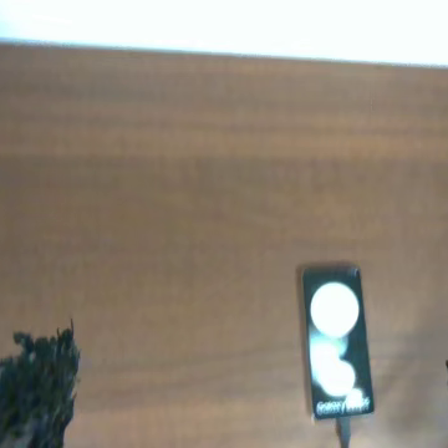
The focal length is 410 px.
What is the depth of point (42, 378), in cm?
8.4
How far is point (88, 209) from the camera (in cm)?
45.1
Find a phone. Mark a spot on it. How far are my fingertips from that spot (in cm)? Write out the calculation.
Where the fingertips would meet: pixel (267, 367), depth ≈ 9.5 cm
Phone: pixel (336, 341), depth ≈ 45.5 cm
Forward = object depth − fingertip depth = 45.5 − 9.5 = 36.0 cm
Right of the fingertips ≈ 7.4 cm
Down from the fingertips ≈ 9.8 cm
Straight-line distance = √(forward² + right² + down²) = √(36.0² + 7.4² + 9.8²) = 38.0 cm
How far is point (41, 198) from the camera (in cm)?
44.5
